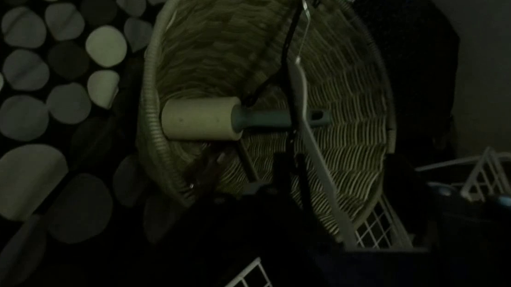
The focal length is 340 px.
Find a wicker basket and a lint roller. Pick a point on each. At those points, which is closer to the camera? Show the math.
Wicker basket: pixel (224, 16), depth ≈ 38.2 cm
Lint roller: pixel (214, 118), depth ≈ 46.1 cm
Depths: 38.2 < 46.1
Answer: wicker basket
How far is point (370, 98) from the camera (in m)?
0.409
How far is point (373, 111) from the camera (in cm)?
40.4
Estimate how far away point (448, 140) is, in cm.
101.1
